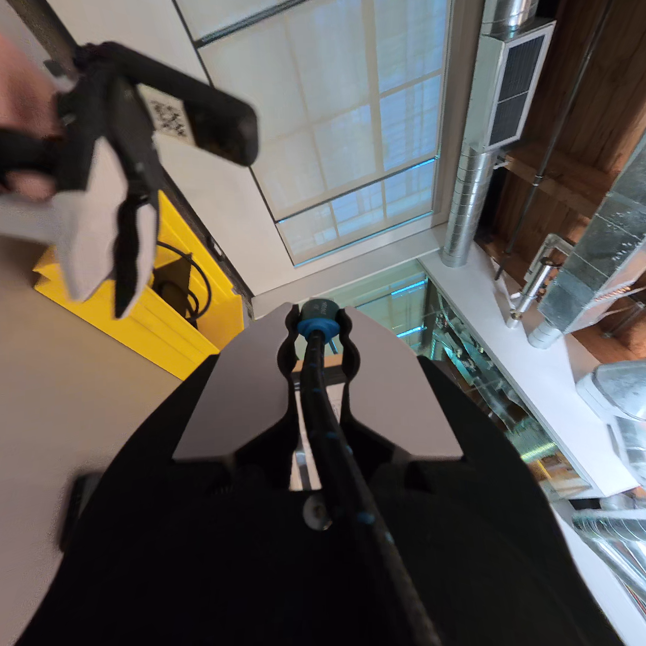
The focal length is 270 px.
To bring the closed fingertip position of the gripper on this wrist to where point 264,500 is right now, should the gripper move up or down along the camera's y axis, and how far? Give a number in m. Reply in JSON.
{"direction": "down", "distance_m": 0.041}

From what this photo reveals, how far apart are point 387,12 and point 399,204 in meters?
1.702

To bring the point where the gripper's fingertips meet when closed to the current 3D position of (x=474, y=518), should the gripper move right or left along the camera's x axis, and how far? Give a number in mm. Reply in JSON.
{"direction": "right", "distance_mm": 29}

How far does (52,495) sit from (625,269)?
2.625 meters

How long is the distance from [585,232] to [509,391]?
2150 millimetres

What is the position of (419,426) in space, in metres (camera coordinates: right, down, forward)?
(0.025, 0.027, 0.070)

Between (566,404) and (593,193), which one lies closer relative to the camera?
(593,193)

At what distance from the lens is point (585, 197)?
2083 mm

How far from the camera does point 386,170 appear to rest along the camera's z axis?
3.123 m

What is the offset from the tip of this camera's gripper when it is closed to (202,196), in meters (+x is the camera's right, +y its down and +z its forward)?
(-1.206, -1.257, 2.574)

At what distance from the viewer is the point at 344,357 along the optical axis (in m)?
0.106

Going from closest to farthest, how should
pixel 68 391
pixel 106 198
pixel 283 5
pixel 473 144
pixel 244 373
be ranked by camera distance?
pixel 244 373
pixel 106 198
pixel 68 391
pixel 283 5
pixel 473 144

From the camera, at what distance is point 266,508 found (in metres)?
0.051

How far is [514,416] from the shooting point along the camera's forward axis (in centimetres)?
381.2

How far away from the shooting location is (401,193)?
11.161ft

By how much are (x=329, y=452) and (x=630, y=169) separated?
2271 millimetres

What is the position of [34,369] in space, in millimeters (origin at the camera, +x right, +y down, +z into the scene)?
(-276, 44, 259)

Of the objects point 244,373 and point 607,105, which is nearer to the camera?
point 244,373

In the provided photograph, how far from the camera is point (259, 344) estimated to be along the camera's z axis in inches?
3.94

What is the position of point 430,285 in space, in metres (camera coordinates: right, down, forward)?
(1.916, -0.667, 4.817)

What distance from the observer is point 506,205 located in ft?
10.669

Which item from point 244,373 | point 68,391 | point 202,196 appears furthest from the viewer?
point 202,196

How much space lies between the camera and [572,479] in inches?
92.76

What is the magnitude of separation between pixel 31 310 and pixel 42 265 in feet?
0.167

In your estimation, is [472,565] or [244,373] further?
[244,373]

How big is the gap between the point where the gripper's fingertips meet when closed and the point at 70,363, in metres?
0.315

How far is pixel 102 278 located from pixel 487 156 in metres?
3.124
